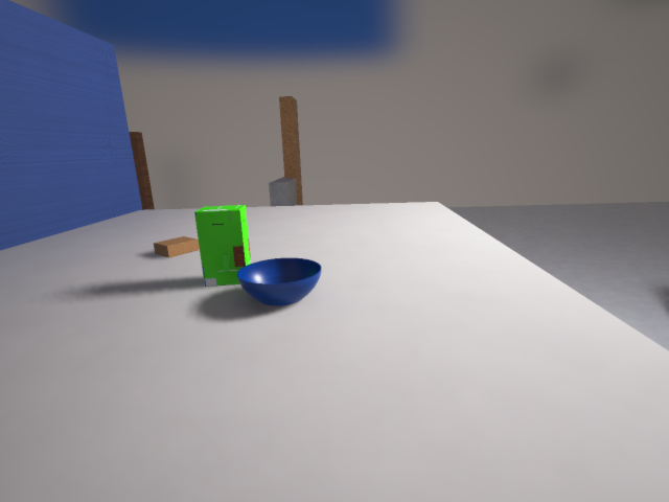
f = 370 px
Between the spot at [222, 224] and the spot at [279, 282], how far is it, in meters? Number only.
0.094
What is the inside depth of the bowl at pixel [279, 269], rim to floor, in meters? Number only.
0.027
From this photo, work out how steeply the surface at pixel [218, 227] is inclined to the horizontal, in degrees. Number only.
90
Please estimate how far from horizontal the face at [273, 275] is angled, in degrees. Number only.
54
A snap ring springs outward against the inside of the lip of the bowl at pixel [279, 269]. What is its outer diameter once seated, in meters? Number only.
0.086
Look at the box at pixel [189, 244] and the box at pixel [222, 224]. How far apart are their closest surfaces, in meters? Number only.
0.134
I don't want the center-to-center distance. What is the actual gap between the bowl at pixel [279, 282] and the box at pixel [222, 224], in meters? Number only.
0.020
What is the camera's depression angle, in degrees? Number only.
15
